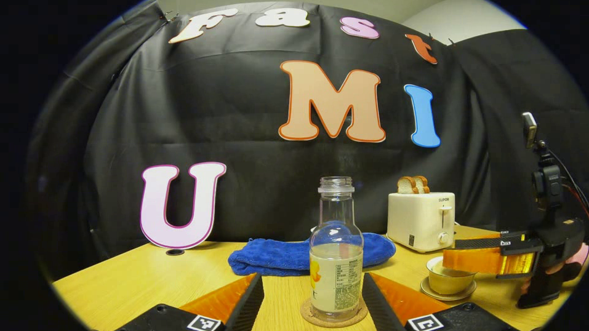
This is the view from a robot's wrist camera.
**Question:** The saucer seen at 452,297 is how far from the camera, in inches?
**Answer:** About 5.4 in from the camera.

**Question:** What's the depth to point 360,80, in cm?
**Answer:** Approximately 65.1 cm.

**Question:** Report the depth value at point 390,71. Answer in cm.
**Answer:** Somewhere near 69.6 cm.

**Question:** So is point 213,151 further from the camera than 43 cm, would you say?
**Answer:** yep

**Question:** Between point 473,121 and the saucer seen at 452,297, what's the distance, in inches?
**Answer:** Straight line: 42.0 in.

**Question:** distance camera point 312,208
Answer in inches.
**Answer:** Looks like 24.4 in.

